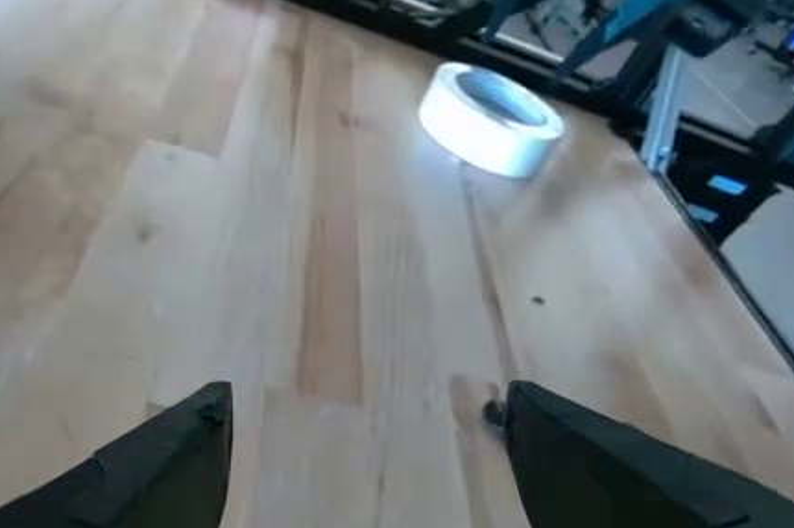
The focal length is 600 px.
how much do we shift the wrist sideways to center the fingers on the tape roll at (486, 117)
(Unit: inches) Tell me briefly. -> Something like 4.4 in right.
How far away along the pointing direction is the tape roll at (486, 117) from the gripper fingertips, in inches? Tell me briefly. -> Something like 14.9 in.
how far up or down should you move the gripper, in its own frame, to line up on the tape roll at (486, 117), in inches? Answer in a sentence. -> Go 1.4 in up.
